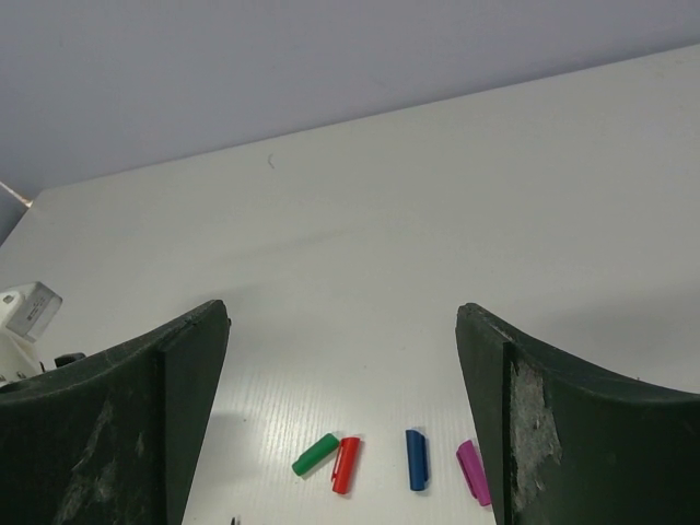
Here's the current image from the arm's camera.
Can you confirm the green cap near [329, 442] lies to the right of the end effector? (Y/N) N
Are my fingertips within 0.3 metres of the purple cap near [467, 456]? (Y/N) Y
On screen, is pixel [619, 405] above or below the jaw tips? below
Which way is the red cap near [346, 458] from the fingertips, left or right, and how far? 0.006 metres left
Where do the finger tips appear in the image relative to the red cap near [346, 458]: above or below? above
